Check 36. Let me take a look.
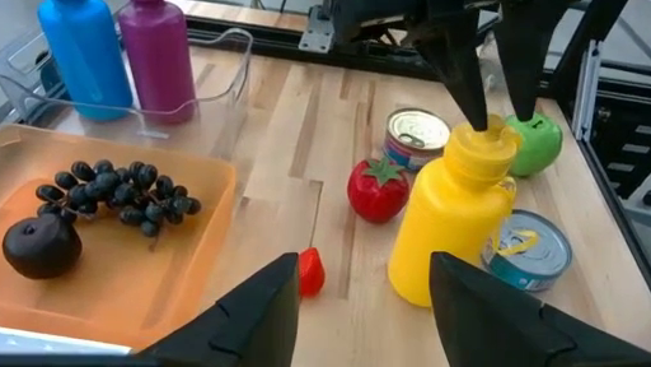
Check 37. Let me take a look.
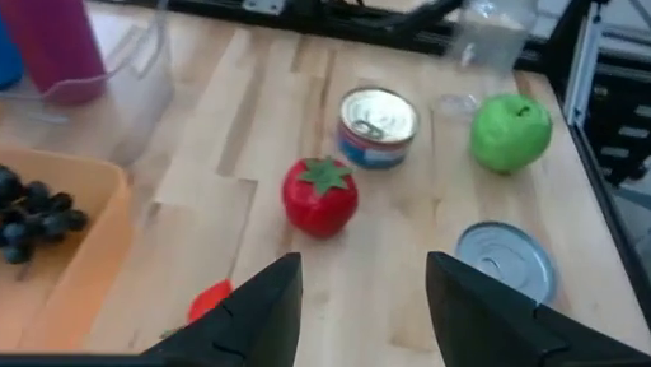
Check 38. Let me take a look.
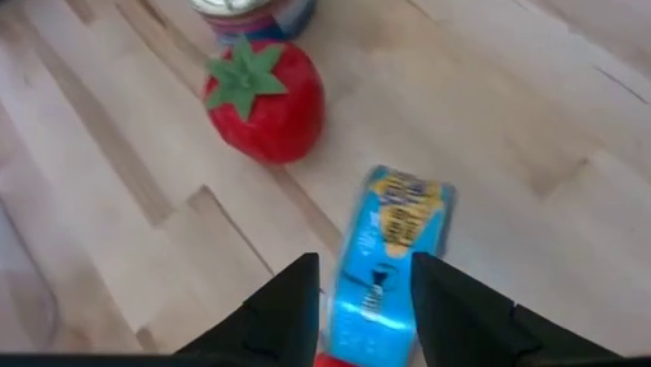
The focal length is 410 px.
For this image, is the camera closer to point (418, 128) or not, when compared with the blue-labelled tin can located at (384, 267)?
No
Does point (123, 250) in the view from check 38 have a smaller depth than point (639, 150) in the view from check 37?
Yes
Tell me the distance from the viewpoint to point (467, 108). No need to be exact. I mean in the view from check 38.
9 in
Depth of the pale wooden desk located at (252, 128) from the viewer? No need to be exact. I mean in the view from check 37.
18 in
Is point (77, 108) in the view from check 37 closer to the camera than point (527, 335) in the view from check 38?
No
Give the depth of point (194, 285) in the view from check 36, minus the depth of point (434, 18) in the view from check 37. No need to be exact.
-8 in
